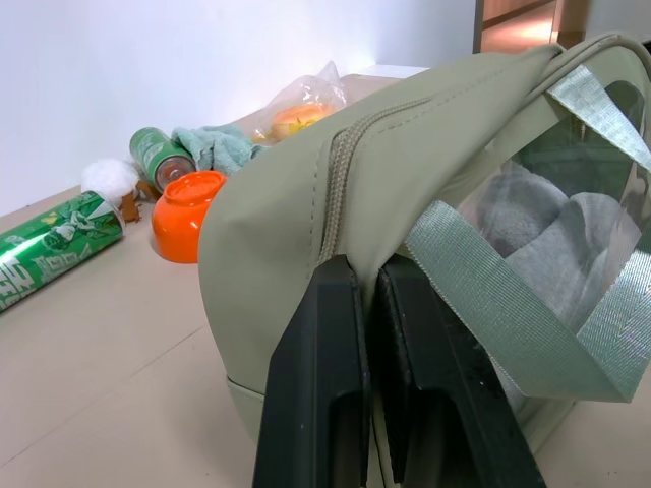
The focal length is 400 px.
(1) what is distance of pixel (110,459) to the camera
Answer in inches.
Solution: Pixel (110,459) sits about 8.5in away.
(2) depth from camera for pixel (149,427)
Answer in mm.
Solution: About 230mm from the camera.
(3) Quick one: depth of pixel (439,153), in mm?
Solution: About 101mm.
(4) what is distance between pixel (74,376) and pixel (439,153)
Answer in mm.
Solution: They're about 287mm apart.
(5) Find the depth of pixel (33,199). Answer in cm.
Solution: About 52.7cm.
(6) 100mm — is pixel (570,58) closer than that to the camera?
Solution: no
